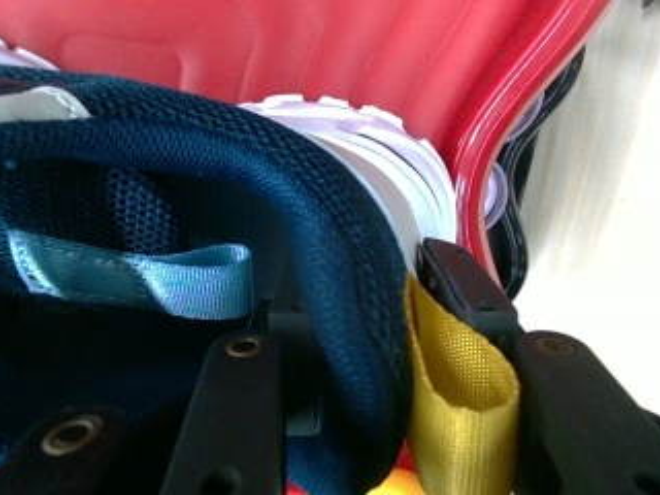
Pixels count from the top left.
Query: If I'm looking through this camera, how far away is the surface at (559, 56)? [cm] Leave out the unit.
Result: 14
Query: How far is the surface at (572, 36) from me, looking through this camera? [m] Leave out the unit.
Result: 0.14
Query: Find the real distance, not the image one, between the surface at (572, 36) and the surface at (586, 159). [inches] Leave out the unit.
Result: 12
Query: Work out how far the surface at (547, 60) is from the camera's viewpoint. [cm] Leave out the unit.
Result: 14
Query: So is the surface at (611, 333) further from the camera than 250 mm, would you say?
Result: yes
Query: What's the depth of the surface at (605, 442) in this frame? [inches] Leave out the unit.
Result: 2
